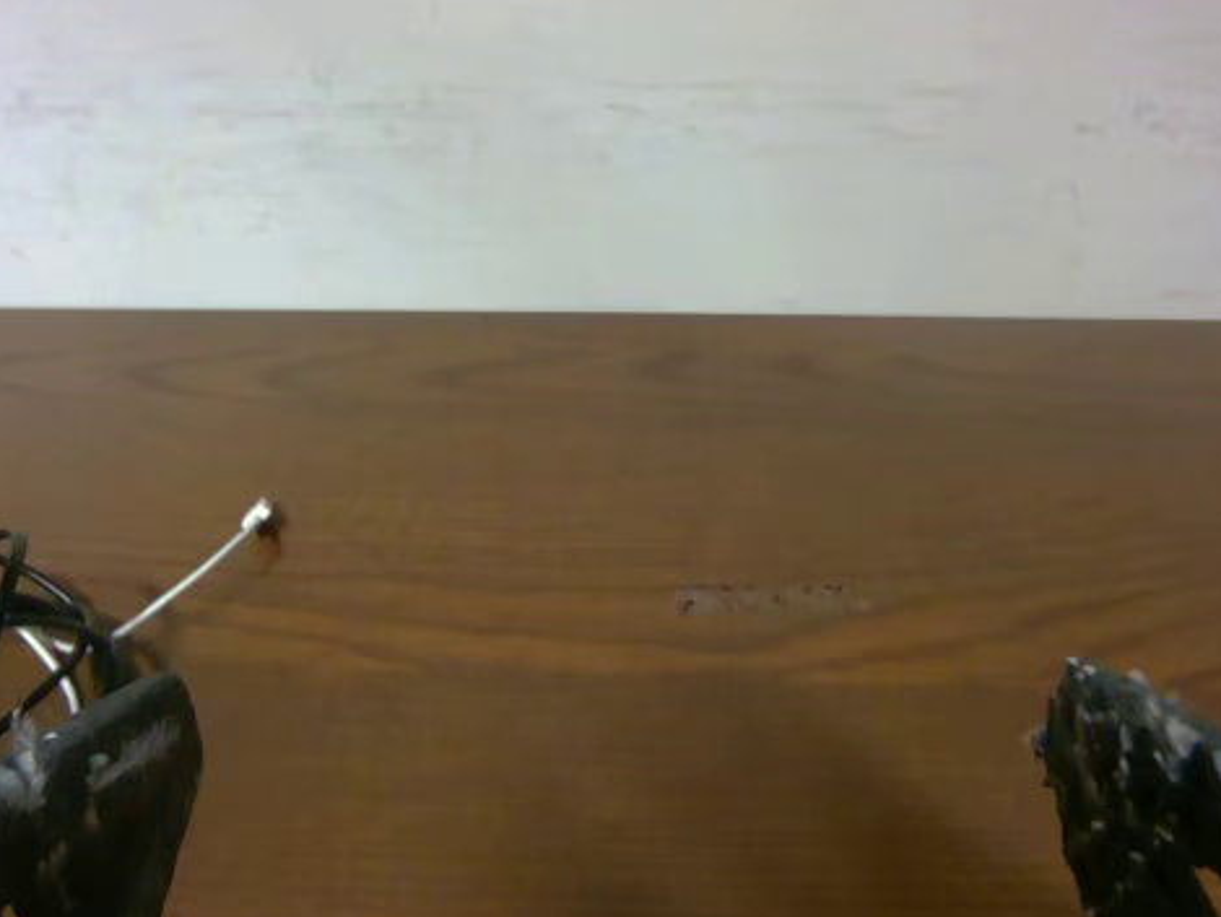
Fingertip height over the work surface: 16 cm.
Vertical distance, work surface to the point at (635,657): 0 cm.
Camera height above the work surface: 24 cm.
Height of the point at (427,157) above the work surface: 11 cm.
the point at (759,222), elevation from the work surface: 7 cm.
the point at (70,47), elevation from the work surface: 18 cm.
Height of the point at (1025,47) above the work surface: 17 cm.
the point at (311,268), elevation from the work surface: 3 cm.
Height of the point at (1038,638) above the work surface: 0 cm.
